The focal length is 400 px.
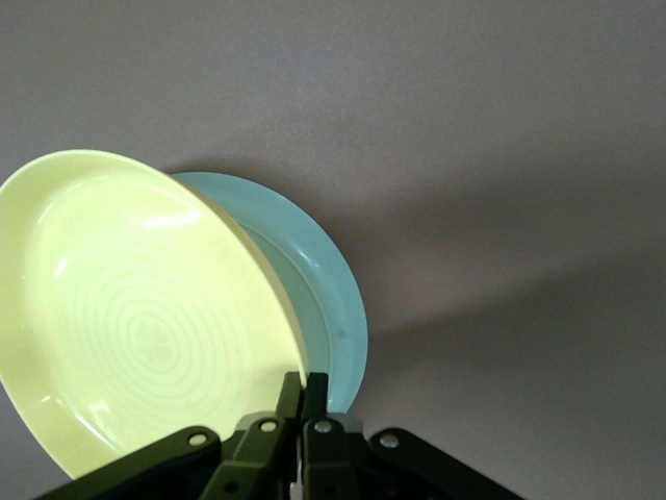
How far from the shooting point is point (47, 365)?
21.7 cm

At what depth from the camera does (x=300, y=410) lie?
0.13 metres

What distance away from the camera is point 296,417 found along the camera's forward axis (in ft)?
0.42

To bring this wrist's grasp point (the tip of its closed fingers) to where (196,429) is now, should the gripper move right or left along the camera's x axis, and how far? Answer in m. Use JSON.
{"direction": "left", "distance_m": 0.029}

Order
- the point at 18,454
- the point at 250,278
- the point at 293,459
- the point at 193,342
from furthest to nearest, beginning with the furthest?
the point at 18,454
the point at 193,342
the point at 250,278
the point at 293,459

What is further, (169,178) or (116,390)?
(116,390)

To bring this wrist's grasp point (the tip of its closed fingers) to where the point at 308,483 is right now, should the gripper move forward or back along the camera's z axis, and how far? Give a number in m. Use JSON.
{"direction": "back", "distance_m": 0.075}

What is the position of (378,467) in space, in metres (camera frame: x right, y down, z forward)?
(0.011, 0.057, 0.106)

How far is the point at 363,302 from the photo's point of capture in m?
0.21

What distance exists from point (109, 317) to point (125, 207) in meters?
0.06

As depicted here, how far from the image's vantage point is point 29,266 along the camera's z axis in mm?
202

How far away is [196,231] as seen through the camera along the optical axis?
0.17 metres

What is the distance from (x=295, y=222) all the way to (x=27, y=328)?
0.502 ft

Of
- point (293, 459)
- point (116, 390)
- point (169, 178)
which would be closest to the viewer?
point (293, 459)

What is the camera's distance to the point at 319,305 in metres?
0.22

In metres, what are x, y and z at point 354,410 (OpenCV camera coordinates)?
(0.011, 0.091, 0.229)

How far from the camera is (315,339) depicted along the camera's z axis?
0.22m

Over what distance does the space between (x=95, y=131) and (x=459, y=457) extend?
0.27 meters

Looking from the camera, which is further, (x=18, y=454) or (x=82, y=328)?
(x=18, y=454)

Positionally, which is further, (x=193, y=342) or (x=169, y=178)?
(x=193, y=342)

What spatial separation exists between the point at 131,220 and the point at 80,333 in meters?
0.08

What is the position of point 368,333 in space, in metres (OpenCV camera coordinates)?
(0.018, 0.045, 0.219)

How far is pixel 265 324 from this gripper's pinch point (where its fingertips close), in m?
0.04

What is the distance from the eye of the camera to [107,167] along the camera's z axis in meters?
0.17

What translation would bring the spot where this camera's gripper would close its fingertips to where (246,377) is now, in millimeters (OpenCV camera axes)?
(-30, -2, 21)
